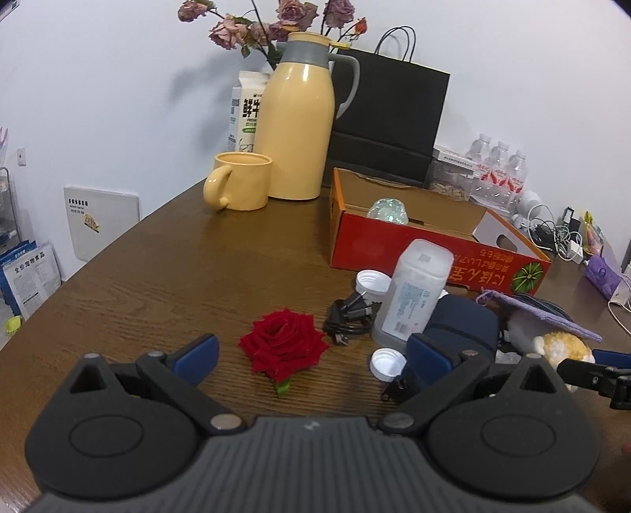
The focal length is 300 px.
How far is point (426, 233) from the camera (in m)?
0.32
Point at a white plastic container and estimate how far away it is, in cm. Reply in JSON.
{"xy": [414, 294], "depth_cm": 21.3}
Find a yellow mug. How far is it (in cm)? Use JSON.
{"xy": [240, 181], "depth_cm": 42.3}
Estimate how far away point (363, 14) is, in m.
0.53
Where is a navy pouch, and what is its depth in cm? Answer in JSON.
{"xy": [465, 325], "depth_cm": 23.1}
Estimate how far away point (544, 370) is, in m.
0.07
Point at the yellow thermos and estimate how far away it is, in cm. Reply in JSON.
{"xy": [295, 126], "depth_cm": 45.7}
